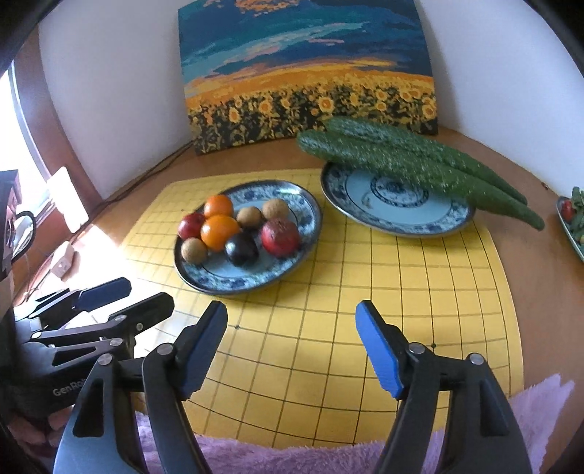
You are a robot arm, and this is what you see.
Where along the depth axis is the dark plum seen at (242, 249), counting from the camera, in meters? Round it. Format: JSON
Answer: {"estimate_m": 0.17}
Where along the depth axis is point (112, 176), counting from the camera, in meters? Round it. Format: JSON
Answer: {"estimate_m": 0.41}
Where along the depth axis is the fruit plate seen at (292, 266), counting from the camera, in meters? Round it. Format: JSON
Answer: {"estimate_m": 0.17}
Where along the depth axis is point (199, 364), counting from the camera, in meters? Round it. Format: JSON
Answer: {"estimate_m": 0.07}
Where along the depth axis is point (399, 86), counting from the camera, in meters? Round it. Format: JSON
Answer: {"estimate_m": 0.30}
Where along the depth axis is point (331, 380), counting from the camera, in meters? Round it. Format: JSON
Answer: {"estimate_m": 0.12}
